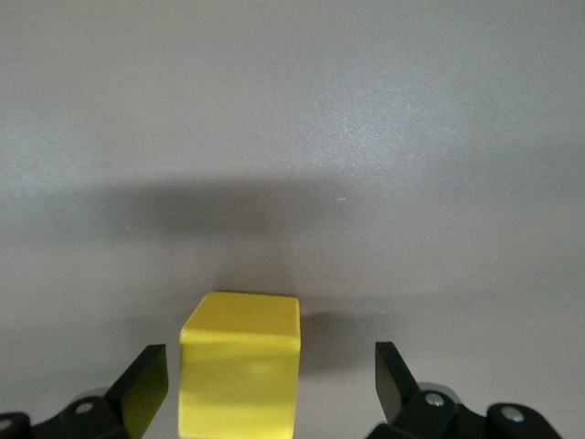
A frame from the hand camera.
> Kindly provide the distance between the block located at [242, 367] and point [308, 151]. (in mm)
100 millimeters
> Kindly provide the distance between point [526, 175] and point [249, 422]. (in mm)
170 millimeters
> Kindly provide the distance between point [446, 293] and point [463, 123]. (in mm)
84 millimeters
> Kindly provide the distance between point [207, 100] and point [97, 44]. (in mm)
57 millimeters
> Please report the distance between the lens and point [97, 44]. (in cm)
16.4 centimeters
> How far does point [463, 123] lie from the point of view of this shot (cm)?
16.9 centimeters
